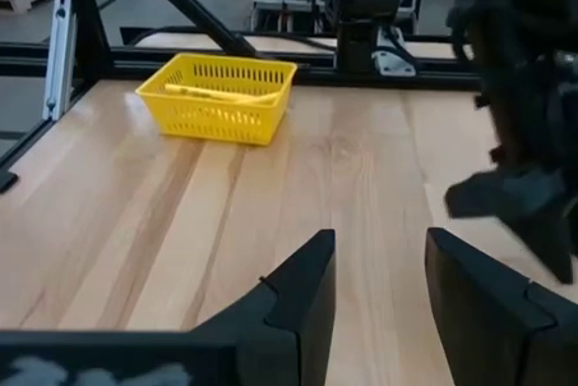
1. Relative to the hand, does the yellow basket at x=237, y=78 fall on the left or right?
left
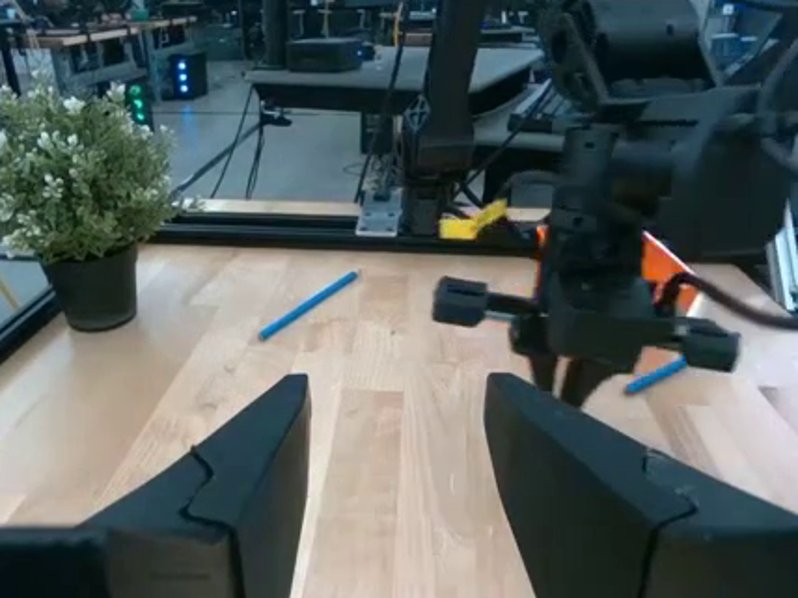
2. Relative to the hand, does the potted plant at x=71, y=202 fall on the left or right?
left
